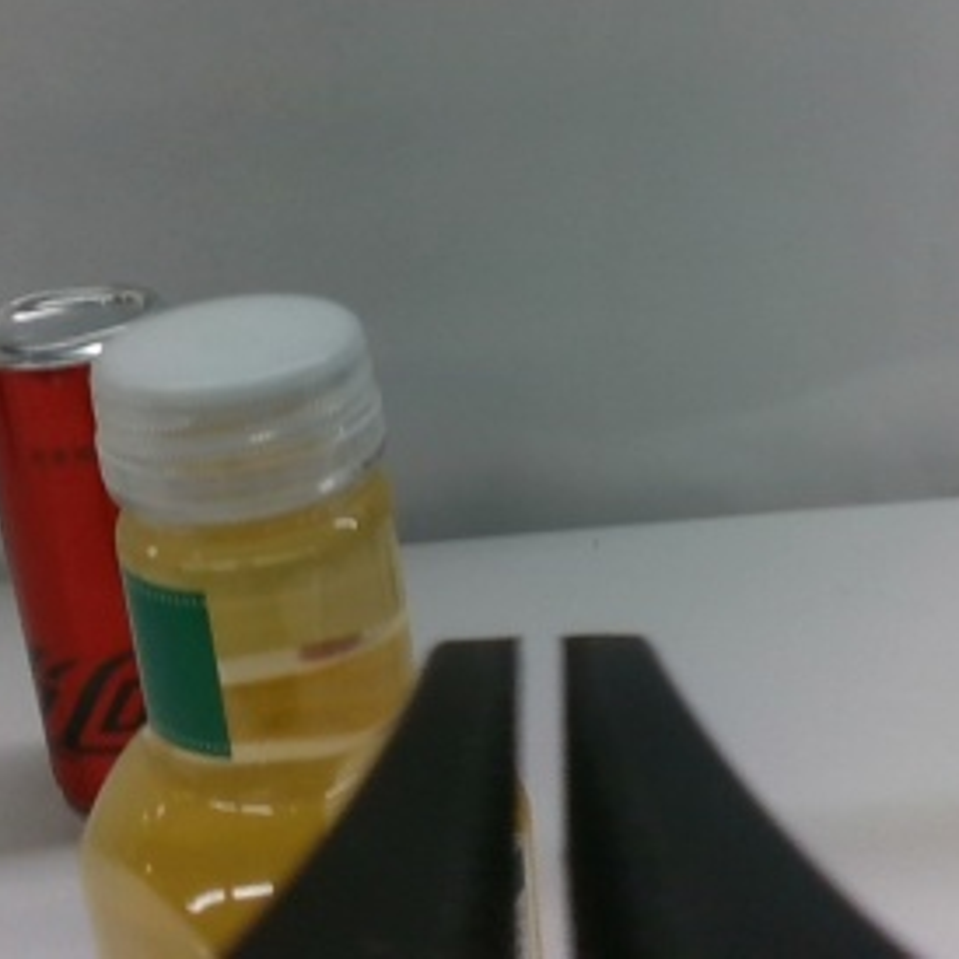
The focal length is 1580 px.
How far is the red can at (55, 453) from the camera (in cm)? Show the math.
True span ≈ 13.2 cm
Edge pixels: (48, 742), (60, 291)
Apparent span = √((60 - 48)² + (742 - 291)²) = 451 px
Distance from the camera = focal length × true span / apparent span = 1580 × 13.2 / 451 = 46.2 cm
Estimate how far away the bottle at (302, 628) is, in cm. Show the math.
True span ≈ 3.7 cm
Edge pixels: (136, 625), (409, 631)
Apparent span = √((409 - 136)² + (631 - 625)²) = 273 px
Distance from the camera = focal length × true span / apparent span = 1580 × 3.7 / 273 = 21.4 cm
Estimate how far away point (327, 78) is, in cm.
57.2
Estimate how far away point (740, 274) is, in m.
0.610
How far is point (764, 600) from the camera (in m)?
0.552
